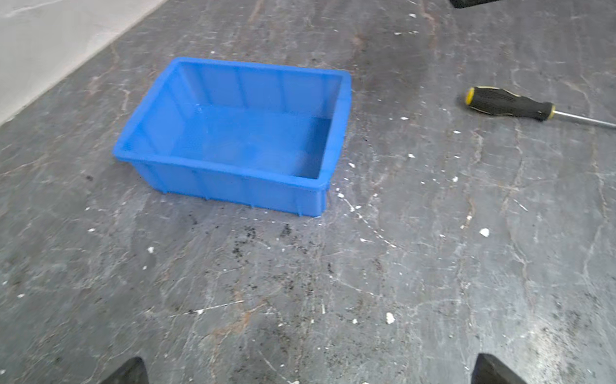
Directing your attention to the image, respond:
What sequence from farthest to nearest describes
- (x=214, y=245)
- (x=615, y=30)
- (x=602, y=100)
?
(x=615, y=30) > (x=602, y=100) > (x=214, y=245)

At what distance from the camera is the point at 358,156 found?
34.9 cm

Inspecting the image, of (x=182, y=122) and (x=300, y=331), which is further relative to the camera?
(x=182, y=122)

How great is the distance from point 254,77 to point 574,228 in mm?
332

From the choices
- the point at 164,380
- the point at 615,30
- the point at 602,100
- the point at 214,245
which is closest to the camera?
the point at 164,380

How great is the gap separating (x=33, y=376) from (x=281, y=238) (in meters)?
0.221

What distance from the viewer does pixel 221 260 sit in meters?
0.298

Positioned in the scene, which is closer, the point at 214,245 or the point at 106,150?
the point at 214,245

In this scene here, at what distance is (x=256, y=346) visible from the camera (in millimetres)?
255

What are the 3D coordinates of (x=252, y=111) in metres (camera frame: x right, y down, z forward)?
(-0.065, -0.090, 0.392)

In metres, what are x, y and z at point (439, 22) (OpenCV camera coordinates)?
(0.189, -0.228, 0.471)

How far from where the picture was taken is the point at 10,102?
1.443 ft

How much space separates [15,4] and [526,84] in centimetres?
64.1

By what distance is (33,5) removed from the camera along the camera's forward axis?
1.431ft

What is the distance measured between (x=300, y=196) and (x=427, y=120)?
0.182 meters

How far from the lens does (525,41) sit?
16.85 inches

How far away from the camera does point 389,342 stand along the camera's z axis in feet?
0.811

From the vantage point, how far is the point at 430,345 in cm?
24.3

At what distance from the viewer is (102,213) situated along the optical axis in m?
0.339

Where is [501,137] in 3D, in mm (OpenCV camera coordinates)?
(206, -54, 346)

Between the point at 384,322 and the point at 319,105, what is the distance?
8.61 inches

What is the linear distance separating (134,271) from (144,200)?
7.5 centimetres

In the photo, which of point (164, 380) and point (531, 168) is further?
point (531, 168)
